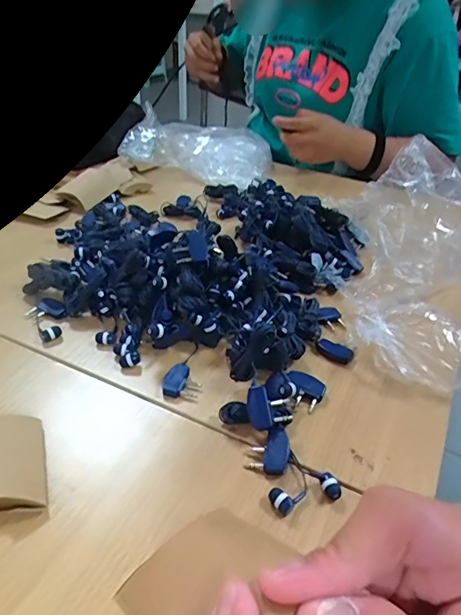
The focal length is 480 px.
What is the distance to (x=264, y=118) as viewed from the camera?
3.628ft

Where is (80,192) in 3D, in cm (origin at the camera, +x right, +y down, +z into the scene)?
(-23.6, -18.1, 76.0)

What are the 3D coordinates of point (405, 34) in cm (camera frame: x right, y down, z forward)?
(31.8, -49.5, 87.4)

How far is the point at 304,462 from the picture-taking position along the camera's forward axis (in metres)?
0.364

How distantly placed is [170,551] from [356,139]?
831mm

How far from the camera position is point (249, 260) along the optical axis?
507 mm

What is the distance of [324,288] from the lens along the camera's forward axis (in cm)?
55.5

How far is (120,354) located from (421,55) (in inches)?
31.29

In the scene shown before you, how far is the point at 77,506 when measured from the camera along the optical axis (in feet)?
1.088

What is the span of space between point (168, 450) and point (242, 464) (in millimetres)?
58

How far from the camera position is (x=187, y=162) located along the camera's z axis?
0.848 metres

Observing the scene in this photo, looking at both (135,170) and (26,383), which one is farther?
(135,170)

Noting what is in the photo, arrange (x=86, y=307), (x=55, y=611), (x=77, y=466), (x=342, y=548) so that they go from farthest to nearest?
(x=86, y=307) > (x=77, y=466) > (x=55, y=611) > (x=342, y=548)

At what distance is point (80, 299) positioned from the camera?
48.8 cm

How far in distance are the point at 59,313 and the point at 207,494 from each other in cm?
25.9

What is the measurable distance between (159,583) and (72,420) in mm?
246

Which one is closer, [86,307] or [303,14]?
[86,307]

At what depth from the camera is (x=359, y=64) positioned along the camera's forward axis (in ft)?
3.097

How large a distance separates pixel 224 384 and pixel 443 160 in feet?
1.368

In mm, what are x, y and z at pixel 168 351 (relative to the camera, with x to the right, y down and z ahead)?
(-60, 42, 461)

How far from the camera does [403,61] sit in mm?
884

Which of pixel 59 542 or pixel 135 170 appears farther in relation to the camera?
pixel 135 170

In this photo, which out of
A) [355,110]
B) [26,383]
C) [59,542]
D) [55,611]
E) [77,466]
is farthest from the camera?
[355,110]
